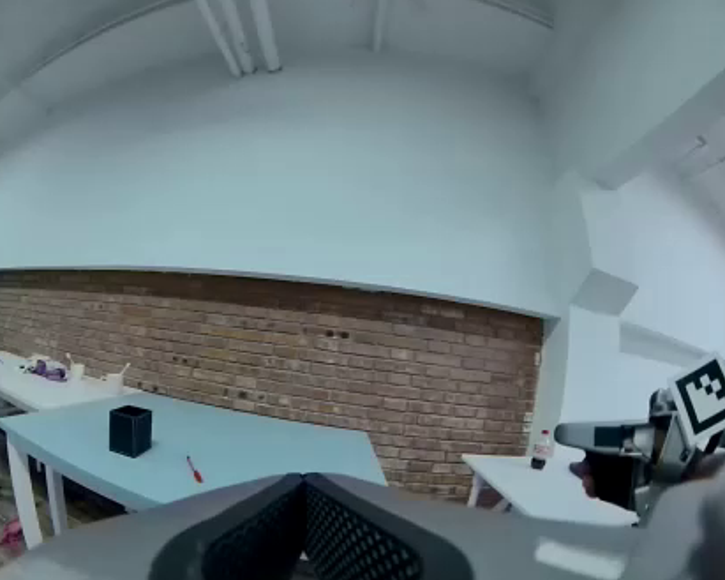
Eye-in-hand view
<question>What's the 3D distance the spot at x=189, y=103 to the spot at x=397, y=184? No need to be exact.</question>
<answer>4 feet.</answer>
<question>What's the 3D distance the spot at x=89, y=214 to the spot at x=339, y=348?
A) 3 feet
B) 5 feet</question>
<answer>B)</answer>
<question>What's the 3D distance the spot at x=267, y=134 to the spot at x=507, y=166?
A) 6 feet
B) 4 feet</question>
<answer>B)</answer>
